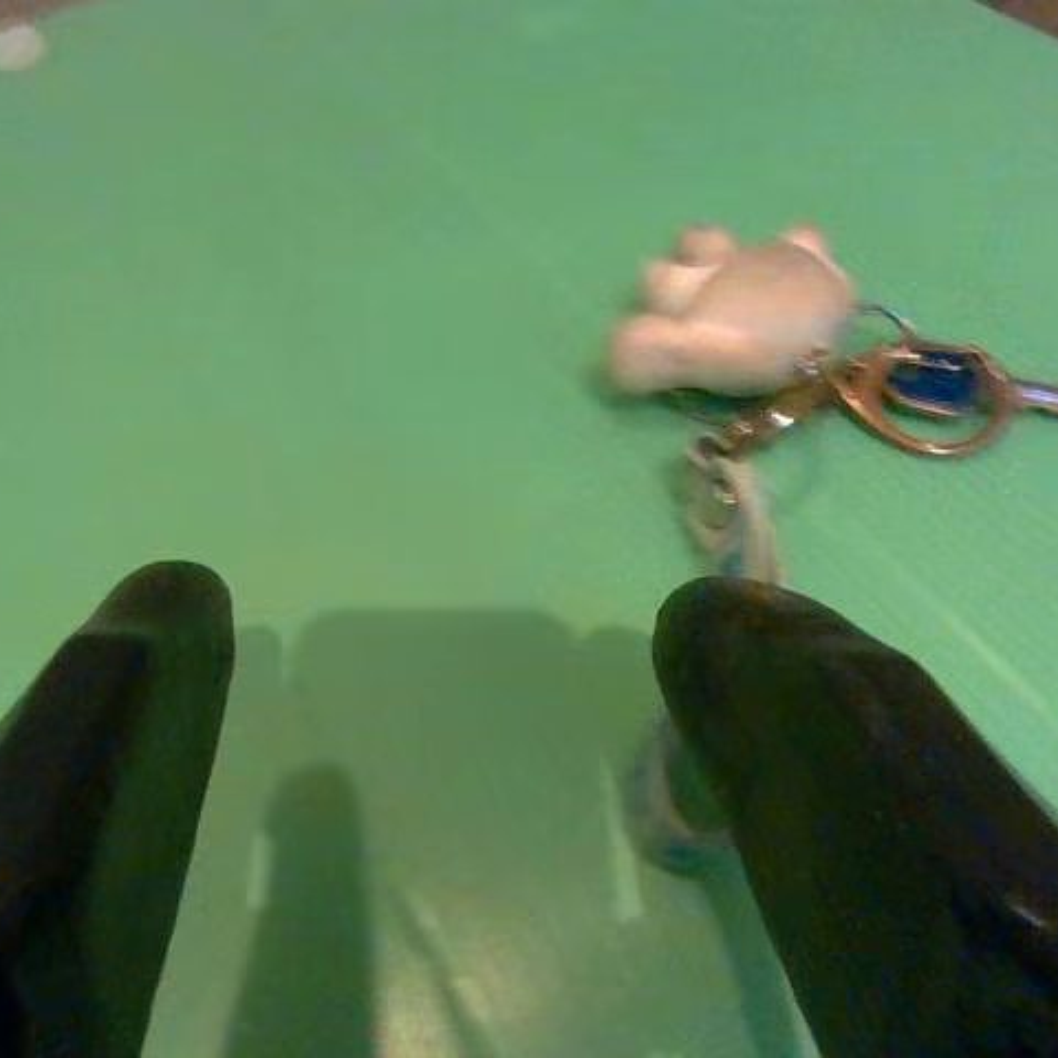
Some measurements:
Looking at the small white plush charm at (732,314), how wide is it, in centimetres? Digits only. 3.5
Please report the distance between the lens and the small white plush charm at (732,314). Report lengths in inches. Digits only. 5.9
